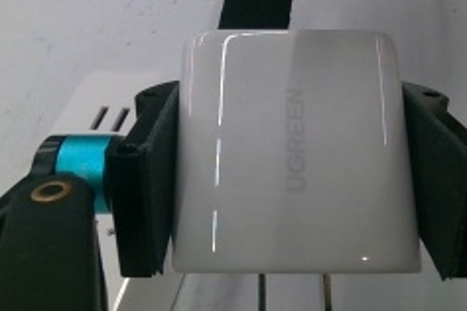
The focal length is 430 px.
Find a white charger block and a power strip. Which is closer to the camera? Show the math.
White charger block: at (296, 193), depth ≈ 7.5 cm
Power strip: at (99, 113), depth ≈ 20.6 cm
Compare the depths: 7.5 < 20.6
Closer to the camera: white charger block
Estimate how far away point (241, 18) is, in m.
0.144
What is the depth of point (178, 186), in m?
0.077
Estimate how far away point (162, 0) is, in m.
0.302
